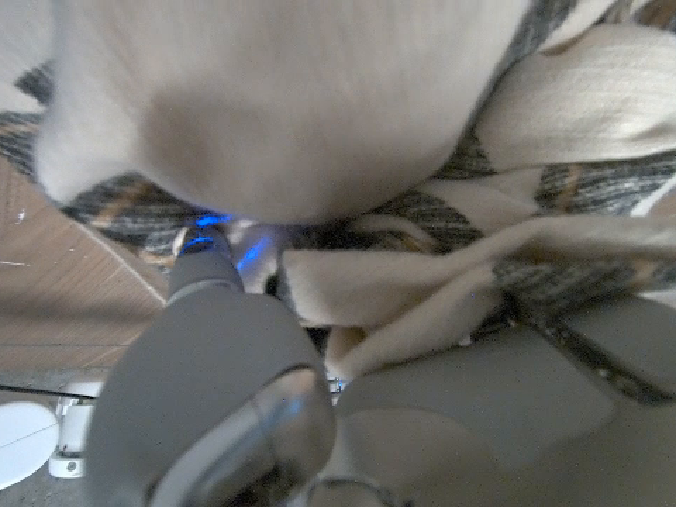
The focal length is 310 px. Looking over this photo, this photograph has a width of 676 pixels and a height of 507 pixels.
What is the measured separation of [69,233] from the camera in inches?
10.27

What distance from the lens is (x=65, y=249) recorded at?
0.925ft

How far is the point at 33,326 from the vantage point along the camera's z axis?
1.436 ft

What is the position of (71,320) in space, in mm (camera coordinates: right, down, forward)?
(-359, 84, 439)

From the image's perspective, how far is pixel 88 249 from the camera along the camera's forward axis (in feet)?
0.944

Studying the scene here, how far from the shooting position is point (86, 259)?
11.91 inches

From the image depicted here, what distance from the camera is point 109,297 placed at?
1.277 feet

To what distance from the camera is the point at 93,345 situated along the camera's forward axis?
0.568 metres

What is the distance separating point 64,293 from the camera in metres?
0.359

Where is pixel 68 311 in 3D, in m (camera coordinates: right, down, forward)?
(-0.338, 0.069, 0.410)

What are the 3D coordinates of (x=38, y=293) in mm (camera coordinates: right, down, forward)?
(-317, 40, 349)

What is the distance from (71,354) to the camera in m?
0.595
